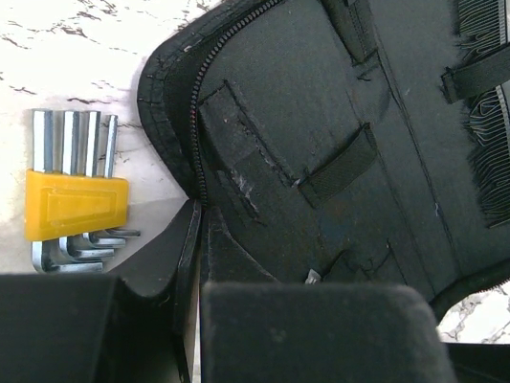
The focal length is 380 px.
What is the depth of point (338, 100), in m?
0.164
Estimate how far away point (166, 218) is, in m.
0.148
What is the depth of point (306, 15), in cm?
15.0
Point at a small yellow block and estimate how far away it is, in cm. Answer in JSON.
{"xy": [65, 204], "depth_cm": 12.3}
